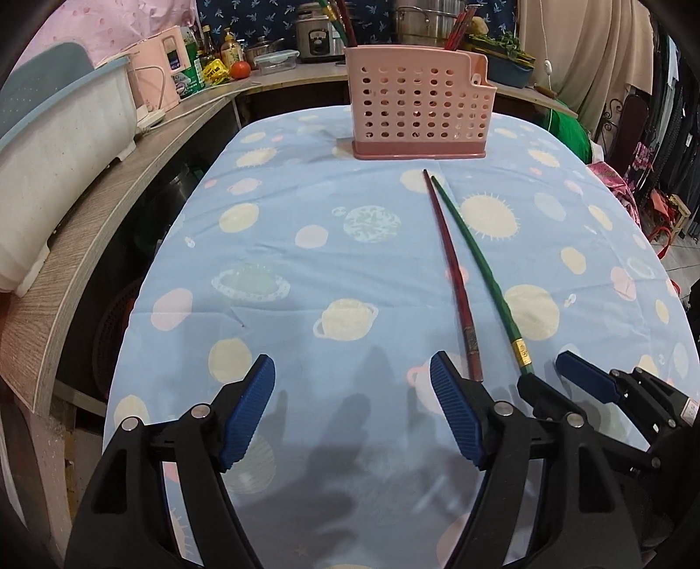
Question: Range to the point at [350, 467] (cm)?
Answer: It's about 12.8 centimeters away.

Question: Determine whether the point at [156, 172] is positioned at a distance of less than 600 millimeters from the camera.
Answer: Yes.

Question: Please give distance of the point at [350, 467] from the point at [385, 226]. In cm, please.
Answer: Straight line: 19.2 centimeters.

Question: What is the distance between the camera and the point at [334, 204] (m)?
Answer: Its depth is about 0.258 meters.

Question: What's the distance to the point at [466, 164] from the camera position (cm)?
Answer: The depth is 29.4 centimeters.

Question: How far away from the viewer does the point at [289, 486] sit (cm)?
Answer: The camera is 12.1 centimeters from the point at [289, 486].

